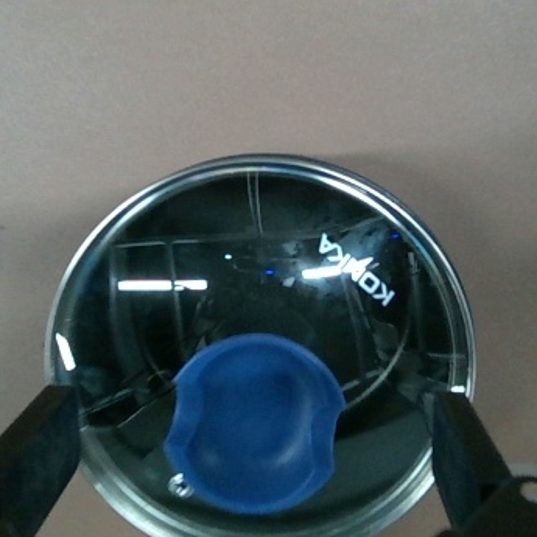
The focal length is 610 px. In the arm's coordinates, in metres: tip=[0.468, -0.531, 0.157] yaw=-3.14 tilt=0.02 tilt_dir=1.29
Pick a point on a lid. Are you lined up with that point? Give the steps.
Lid: at (287, 248)
Spot straight below the gripper: (262, 380)
Error right in the image: about 0.007 m
Error up in the image: about 0.033 m
Image right, in the arm's axes = (cos(yaw), sin(yaw)) = (cos(-3.14), sin(-3.14)) = (-1.000, -0.002)
Image up, in the arm's axes = (-sin(yaw), cos(yaw)) = (0.002, -1.000)
Move = error right * image right + error up * image up = 0.007 * (-1.000, -0.002) + 0.033 * (0.002, -1.000) = (-0.007, -0.033) m
Goal = tip + move = (0.468, -0.531) + (-0.007, -0.033) = (0.461, -0.564) m
Distance to move = sqrt((-0.007)^2 + (-0.033)^2) = 0.034 m
Lined up (within 0.02 m)? 0.034 >= 0.02, so no
